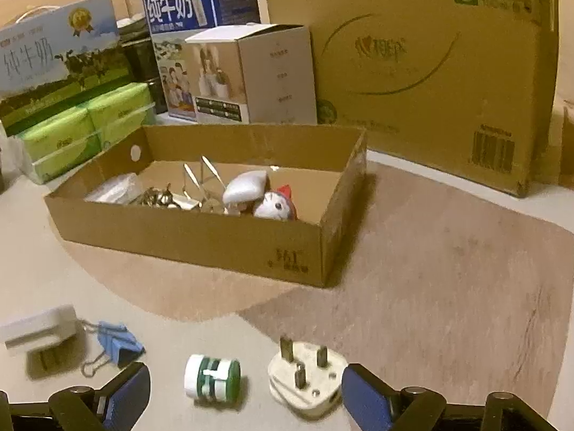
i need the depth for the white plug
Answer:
~10 inches.
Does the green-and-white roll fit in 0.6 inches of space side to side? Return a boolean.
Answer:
False
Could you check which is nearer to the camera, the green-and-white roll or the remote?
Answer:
The green-and-white roll.
